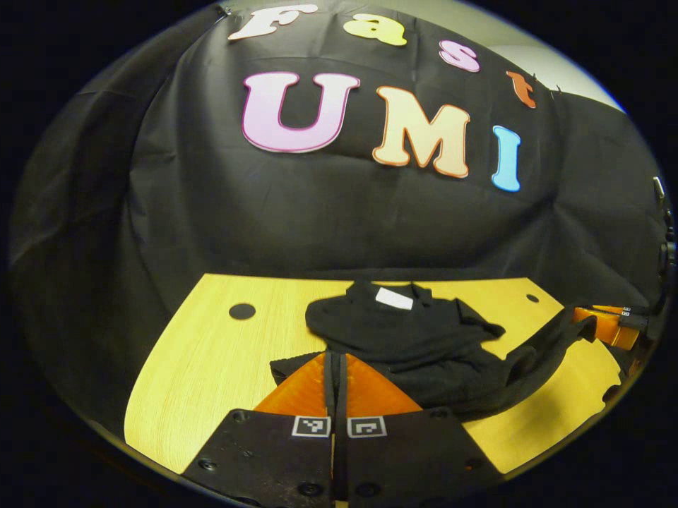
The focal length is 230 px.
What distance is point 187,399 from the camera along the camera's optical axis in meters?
0.17

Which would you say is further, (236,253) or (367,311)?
(236,253)

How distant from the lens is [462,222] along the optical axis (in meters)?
0.66

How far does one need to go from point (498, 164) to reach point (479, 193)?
0.609 ft

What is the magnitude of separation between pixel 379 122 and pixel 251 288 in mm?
568

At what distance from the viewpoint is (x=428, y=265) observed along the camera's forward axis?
0.69 meters

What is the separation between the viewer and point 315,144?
19.94 inches

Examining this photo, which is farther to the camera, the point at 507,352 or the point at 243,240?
the point at 243,240

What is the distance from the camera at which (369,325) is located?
35.2 centimetres

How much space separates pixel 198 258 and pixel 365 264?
1.720 ft

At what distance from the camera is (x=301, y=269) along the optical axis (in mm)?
624

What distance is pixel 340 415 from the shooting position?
7.1cm

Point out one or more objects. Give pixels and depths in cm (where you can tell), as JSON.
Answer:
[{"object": "wooden table", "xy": [205, 374], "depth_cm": 21.7}, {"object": "white label", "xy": [393, 299]}]

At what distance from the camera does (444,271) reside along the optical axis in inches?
28.25

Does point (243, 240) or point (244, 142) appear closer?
point (244, 142)

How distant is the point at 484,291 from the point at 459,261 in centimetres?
19.3

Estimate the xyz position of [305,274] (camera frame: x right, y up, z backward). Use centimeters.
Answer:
(-9.6, -6.5, -63.0)

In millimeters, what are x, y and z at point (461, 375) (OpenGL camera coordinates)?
(178, -199, -243)
